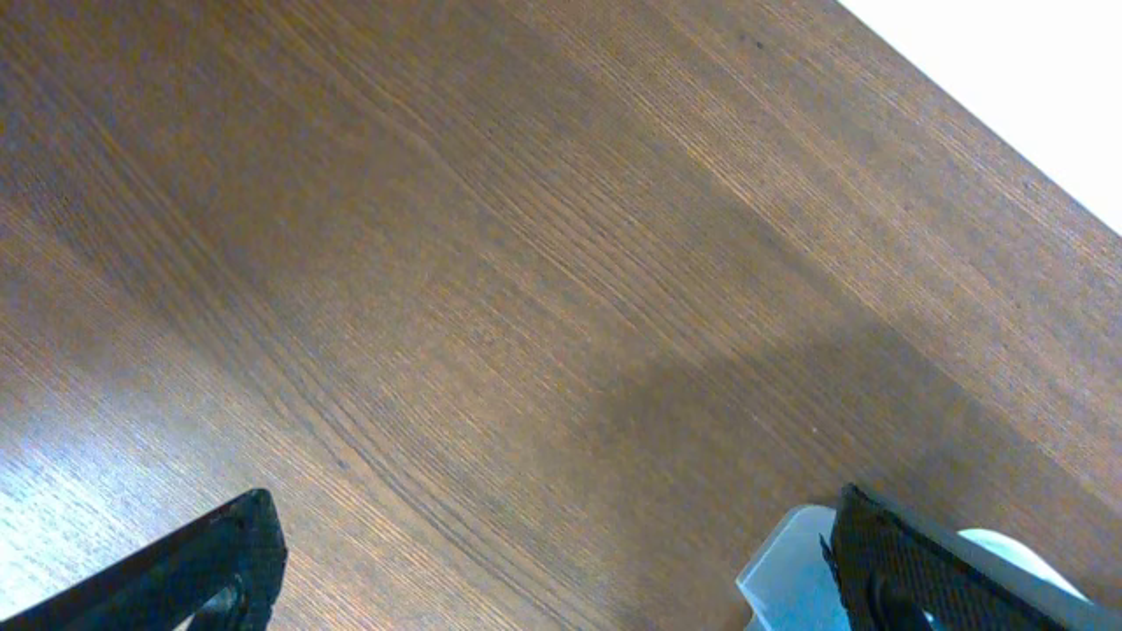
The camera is 340 millimeters above the tabletop.
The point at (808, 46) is 0 millimeters above the tabletop.
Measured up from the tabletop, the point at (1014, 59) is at 15 millimeters.
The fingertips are 243 millimeters off the tabletop.
